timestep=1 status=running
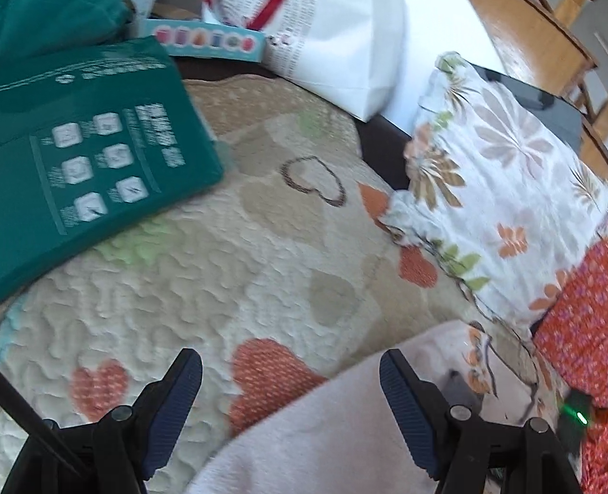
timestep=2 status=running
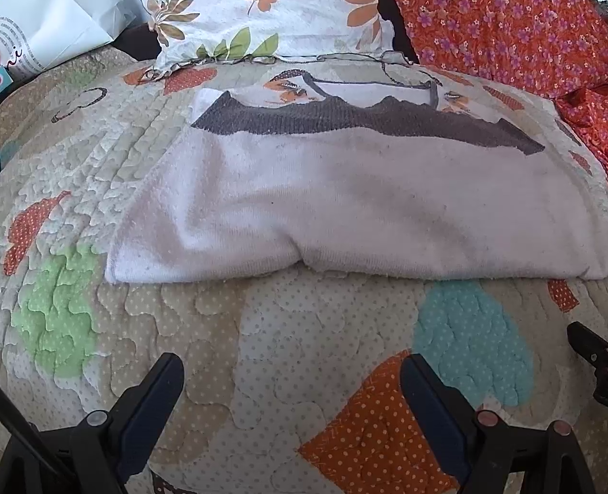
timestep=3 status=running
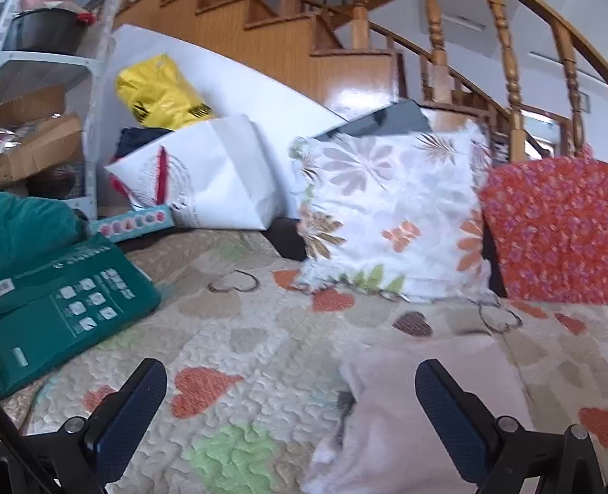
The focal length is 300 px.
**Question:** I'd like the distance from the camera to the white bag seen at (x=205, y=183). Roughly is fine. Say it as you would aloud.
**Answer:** six hundred ninety-nine millimetres

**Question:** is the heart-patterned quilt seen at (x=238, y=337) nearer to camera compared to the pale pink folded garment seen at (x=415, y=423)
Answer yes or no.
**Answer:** no

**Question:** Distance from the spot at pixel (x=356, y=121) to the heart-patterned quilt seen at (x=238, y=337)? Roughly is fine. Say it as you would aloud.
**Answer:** six hundred twenty-five millimetres

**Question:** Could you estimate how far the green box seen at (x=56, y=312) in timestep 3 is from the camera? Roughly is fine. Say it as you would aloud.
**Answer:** three hundred seven millimetres

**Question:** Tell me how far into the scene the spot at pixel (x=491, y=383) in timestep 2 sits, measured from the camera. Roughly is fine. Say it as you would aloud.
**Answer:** one hundred twenty-six millimetres

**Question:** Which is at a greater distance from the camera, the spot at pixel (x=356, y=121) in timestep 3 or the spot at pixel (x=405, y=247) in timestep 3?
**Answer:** the spot at pixel (x=356, y=121) in timestep 3

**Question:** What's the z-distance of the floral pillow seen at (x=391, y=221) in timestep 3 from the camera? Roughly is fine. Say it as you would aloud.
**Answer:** five hundred ninety-eight millimetres

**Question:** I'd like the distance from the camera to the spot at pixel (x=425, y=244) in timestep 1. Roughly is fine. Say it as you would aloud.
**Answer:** four hundred seventy-seven millimetres

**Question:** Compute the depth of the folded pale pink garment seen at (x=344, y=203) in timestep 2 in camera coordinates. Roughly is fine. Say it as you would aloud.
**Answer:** one hundred seventy-nine millimetres

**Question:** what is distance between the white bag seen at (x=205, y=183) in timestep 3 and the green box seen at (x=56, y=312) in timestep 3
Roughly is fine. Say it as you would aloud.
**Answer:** four hundred seventy-seven millimetres

